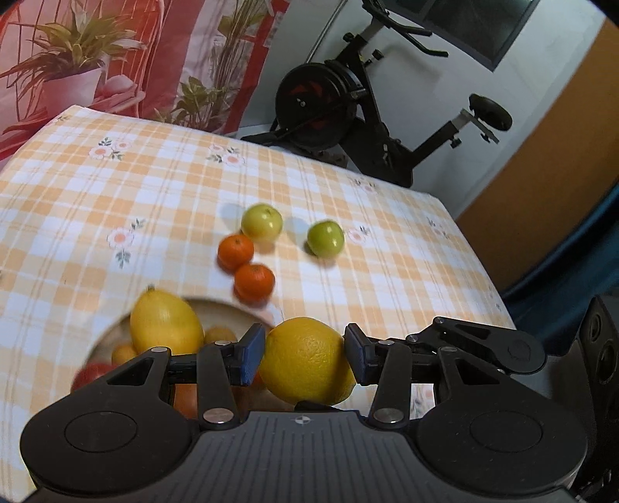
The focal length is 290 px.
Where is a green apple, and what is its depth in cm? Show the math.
Location: (326, 239)
Edges: (325, 219), (325, 260)
Span in the image = 260 - 219 = 41 px
Real span ≈ 4.9 cm
Distance from the camera = focal length * real span / span in the image = 290 * 4.9 / 41 = 34.7 cm
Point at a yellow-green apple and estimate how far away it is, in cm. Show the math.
Location: (262, 223)
Edges: (246, 209), (277, 238)
Span in the image = sqrt((277 - 246)^2 + (238 - 209)^2) = 42 px
Real span ≈ 4.8 cm
Distance from the camera = focal length * real span / span in the image = 290 * 4.8 / 42 = 33.1 cm
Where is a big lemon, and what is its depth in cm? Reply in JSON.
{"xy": [165, 324], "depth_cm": 17.9}
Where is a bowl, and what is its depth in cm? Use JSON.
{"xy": [228, 312], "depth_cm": 24.3}
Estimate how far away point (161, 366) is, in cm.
8.0
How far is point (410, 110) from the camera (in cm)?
128.0
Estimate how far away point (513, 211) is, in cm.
73.0
